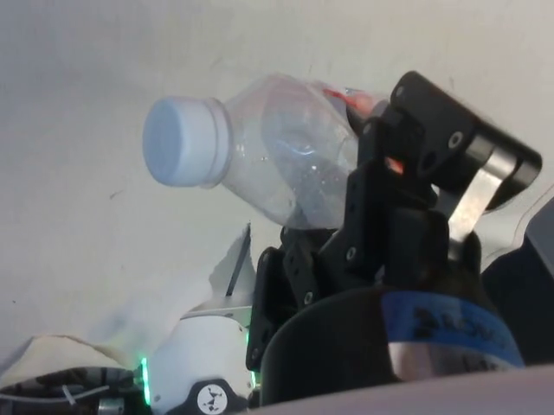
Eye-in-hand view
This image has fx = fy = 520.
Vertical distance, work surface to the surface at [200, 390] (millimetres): 110
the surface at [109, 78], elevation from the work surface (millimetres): 0
